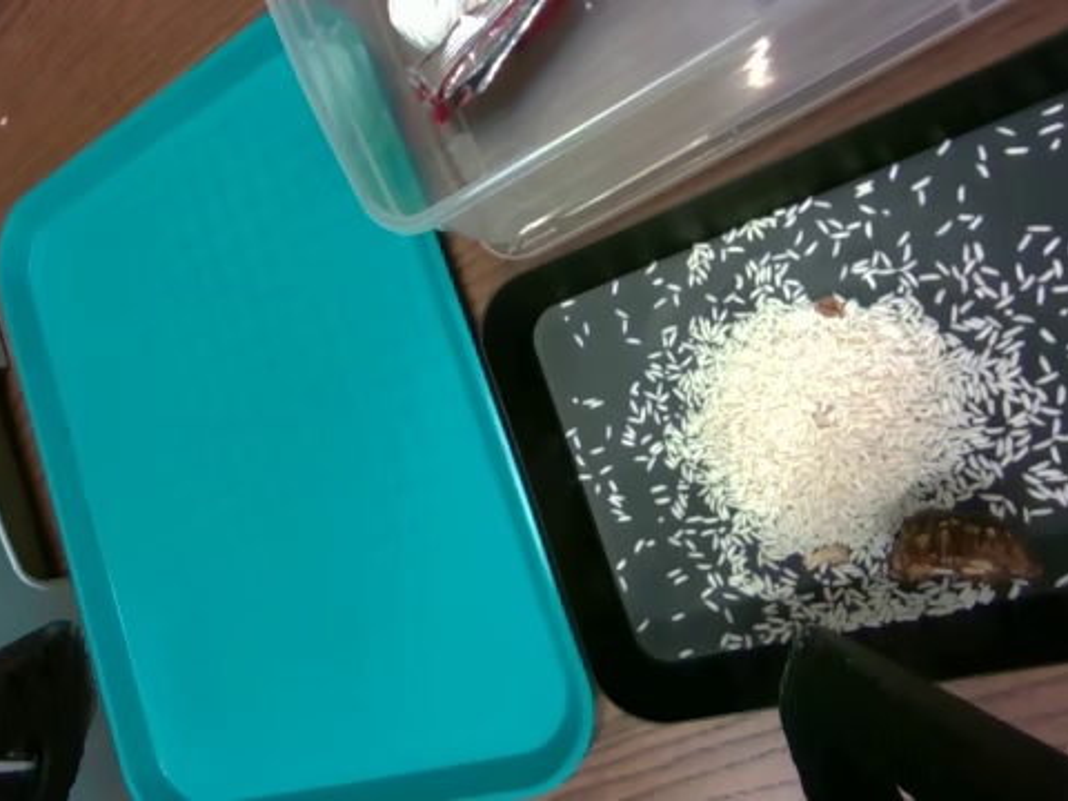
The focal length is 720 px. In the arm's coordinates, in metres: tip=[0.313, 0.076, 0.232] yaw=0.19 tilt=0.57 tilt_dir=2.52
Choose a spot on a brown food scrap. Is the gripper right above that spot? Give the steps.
Brown food scrap: at (957, 544)
Going straight down, the gripper lands at: (660, 467)
Error right in the image ≈ 0.104 m
Error up in the image ≈ -0.020 m
Image right, in the arm's axes = (cos(yaw), sin(yaw)) = (cos(0.19), sin(0.19)) = (0.982, 0.189)
Image up, in the arm's axes = (-sin(yaw), cos(yaw)) = (-0.189, 0.982)
Move = error right × image right + error up × image up = 0.104 × (0.982, 0.189) + (-0.020) × (-0.189, 0.982) = (0.106, 0.000) m
Target = tip + move = (0.313, 0.076) + (0.106, 0.000) = (0.419, 0.076) m
Distance to move = √(0.106² + 0.000²) = 0.106 m
Lined up (within 0.02 m)? 0.106 ≥ 0.02, so no
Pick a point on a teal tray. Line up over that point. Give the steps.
Teal tray: at (330, 630)
Going straight down, the gripper lands at: (660, 467)
Error right in the image ≈ -0.170 m
Error up in the image ≈ -0.098 m
Image right, in the arm's axes = (cos(yaw), sin(yaw)) = (cos(0.19), sin(0.19)) = (0.982, 0.189)
Image up, in the arm's axes = (-sin(yaw), cos(yaw)) = (-0.189, 0.982)
Move = error right × image right + error up × image up = -0.170 × (0.982, 0.189) + (-0.098) × (-0.189, 0.982) = (-0.148, -0.128) m
Target = tip + move = (0.313, 0.076) + (-0.148, -0.128) = (0.165, -0.052) m
Distance to move = √((-0.148)² + (-0.128)²) = 0.196 m
Lined up already (within 0.02 m)? 0.196 ≥ 0.02, so no
